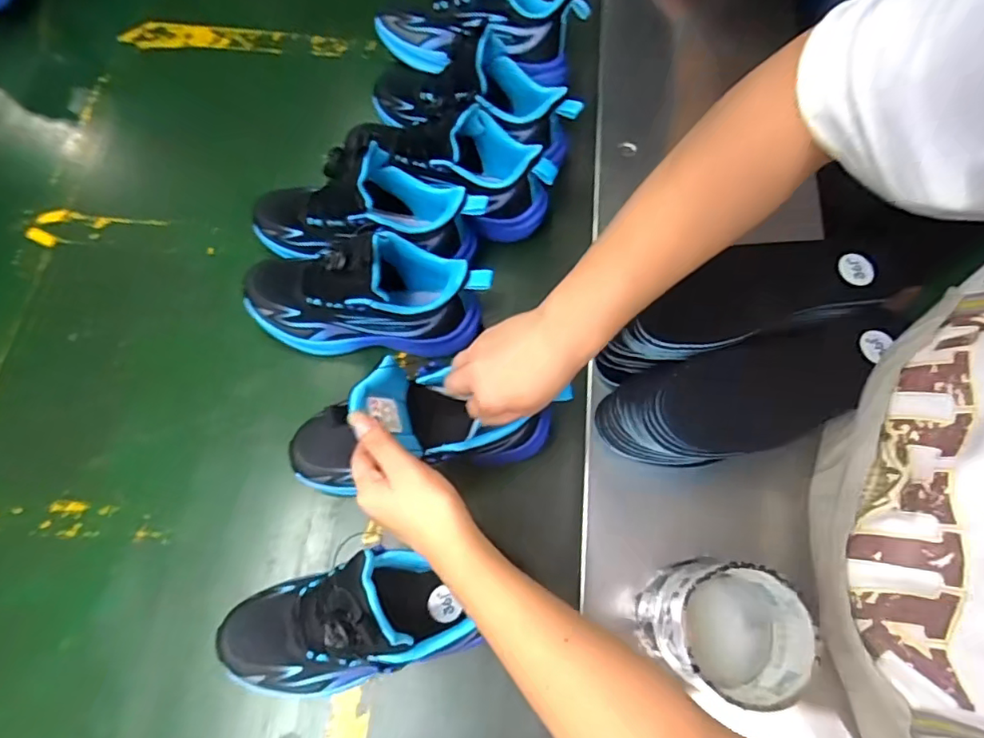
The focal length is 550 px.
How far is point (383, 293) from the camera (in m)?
0.470
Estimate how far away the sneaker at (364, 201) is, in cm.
53.9
